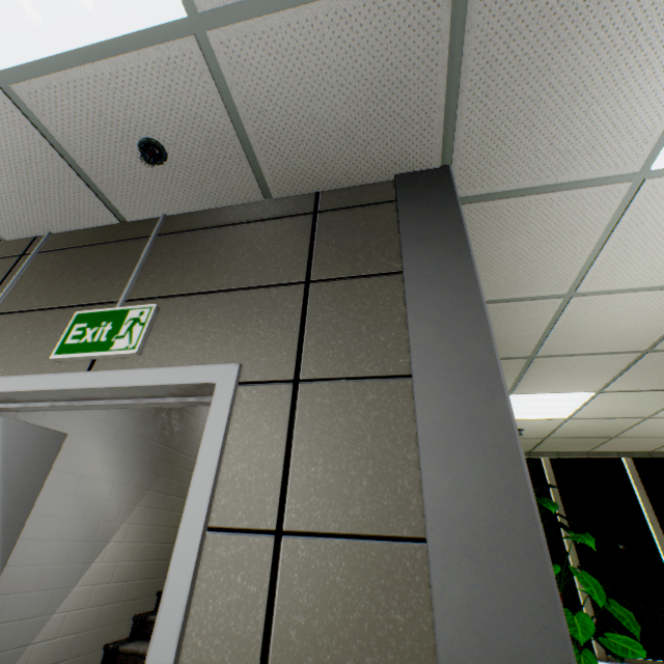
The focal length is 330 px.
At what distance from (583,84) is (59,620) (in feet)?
16.3

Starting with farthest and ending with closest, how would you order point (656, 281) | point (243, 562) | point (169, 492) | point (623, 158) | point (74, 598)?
point (169, 492) → point (74, 598) → point (656, 281) → point (623, 158) → point (243, 562)

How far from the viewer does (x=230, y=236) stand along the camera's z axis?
6.08ft

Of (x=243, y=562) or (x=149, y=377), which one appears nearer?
(x=243, y=562)

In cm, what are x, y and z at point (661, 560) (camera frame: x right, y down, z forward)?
(535, 372, 539)

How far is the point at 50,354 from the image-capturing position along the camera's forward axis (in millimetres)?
1634

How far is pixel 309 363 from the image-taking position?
1304 mm

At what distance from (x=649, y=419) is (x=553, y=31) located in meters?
5.53

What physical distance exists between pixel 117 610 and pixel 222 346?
3638 mm

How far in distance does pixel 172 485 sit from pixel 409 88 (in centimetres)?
465

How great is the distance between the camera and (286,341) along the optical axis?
1.38 metres

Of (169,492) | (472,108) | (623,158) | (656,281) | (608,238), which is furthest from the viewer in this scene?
(169,492)

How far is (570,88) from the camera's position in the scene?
4.70 ft

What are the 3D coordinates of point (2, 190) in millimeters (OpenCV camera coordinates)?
(-1988, -855, 2004)

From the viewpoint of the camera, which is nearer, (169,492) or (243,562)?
(243,562)

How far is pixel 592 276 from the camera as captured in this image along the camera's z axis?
2.38 metres

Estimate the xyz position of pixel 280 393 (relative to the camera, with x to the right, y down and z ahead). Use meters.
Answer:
(-0.19, 0.23, 1.26)

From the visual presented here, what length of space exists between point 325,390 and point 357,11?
144 centimetres

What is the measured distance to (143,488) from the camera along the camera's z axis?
3699 mm

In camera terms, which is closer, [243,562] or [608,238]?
[243,562]

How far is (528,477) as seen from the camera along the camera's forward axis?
3.04 feet

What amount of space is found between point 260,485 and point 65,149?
6.60ft

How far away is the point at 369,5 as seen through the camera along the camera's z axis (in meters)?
1.24
